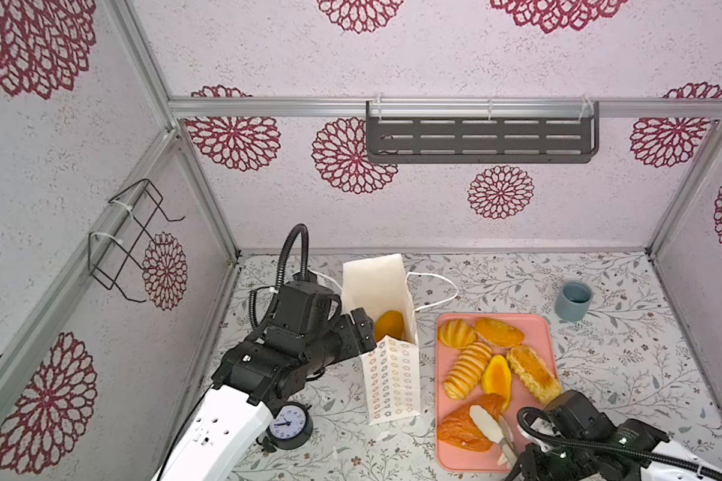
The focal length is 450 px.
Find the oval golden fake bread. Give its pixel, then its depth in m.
(496, 333), 1.012 m
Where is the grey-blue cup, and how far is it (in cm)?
(572, 303), 104.5 cm
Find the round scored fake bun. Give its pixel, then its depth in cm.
(457, 333), 101.8 cm
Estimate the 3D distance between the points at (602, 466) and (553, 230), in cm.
77.3
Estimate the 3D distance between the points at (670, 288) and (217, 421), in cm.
118.2
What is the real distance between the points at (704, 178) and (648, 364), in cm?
47.0
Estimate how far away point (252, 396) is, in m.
0.474
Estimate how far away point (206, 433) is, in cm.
45.1
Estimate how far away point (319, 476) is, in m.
0.856
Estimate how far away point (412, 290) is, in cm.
115.9
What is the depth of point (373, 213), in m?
1.193
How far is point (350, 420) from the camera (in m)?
0.929
